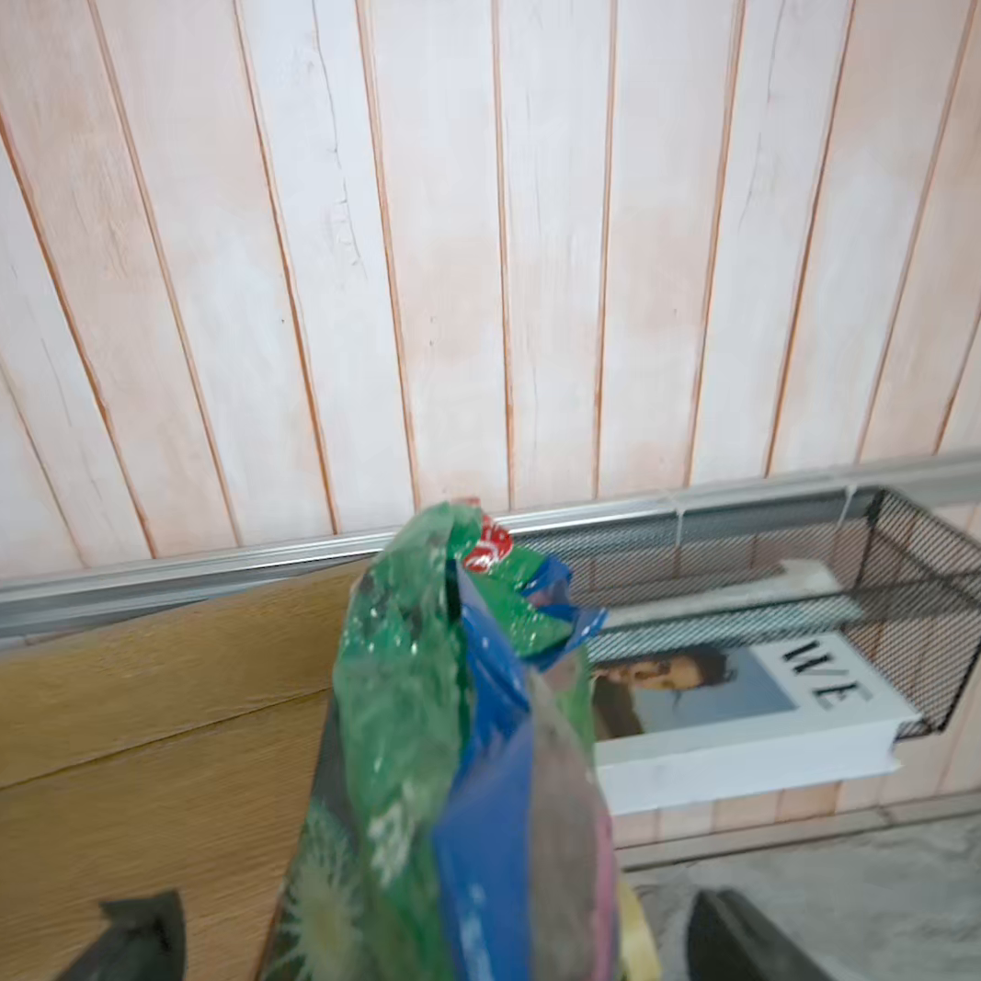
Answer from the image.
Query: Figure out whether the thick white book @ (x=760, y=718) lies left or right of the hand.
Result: right
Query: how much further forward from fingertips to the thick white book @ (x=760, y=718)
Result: 24 cm
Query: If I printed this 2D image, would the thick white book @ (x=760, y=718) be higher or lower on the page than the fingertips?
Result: higher
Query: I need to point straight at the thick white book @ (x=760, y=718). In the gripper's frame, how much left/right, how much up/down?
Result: right 20 cm, down 17 cm
